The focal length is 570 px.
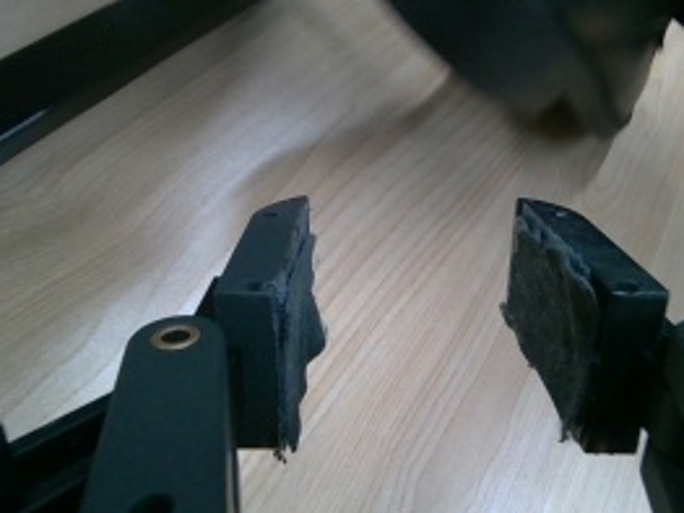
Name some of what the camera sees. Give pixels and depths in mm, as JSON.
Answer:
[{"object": "shoe", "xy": [508, 14], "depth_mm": 171}]

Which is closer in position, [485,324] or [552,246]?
[552,246]

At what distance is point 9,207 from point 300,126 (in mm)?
122

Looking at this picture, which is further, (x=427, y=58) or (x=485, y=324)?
(x=427, y=58)

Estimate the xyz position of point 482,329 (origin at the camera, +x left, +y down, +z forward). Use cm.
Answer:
(-6.1, 3.1, 24.4)

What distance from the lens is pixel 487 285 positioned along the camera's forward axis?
10.07 inches

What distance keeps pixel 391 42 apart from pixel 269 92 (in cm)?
8.9

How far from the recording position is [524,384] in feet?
0.782

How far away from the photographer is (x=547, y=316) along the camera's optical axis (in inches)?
3.65

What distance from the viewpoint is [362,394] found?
0.691 feet

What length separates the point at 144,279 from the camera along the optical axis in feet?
0.658

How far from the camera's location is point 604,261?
8.1 cm

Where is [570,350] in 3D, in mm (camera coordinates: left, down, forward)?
(-34, 14, 84)

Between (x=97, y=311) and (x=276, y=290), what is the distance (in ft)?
0.439

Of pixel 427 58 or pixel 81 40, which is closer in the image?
pixel 81 40

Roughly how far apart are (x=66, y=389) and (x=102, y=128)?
0.101 meters

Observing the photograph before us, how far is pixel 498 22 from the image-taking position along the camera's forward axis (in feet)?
0.568

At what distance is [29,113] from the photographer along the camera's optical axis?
0.202 metres
